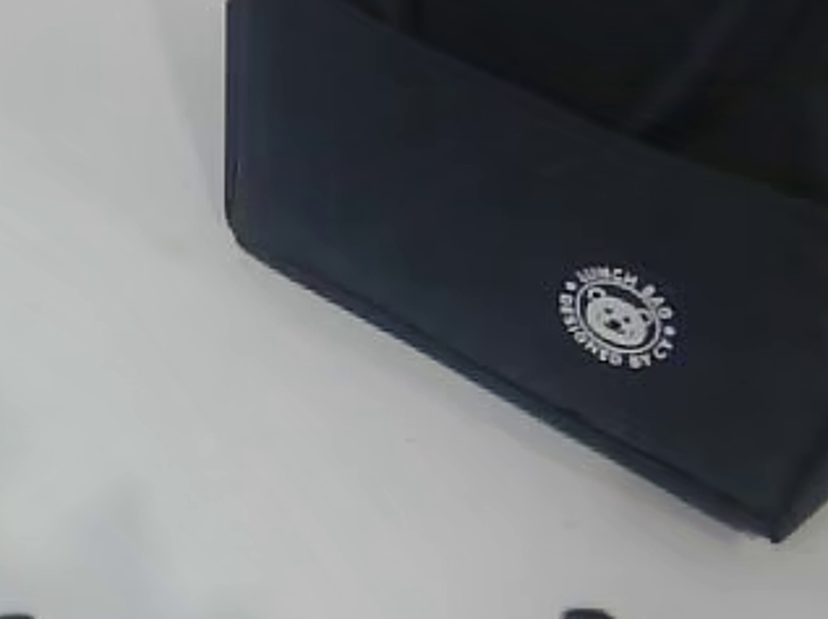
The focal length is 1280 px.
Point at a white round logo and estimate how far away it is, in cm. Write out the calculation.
Pixel: (615, 314)
Opposite edges: (565, 282), (669, 352)
Size in pixels = sqrt((669 - 565)**2 + (352 - 282)**2) = 125 px
Real size ~ 3.4 cm
Distance = focal length * real size / size in pixels = 1280 * 3.4 / 125 = 34.8 cm
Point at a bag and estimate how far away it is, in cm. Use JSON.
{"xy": [654, 95], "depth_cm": 30.2}
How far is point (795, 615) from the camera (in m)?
0.38
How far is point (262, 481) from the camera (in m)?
0.43
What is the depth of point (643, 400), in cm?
37.9
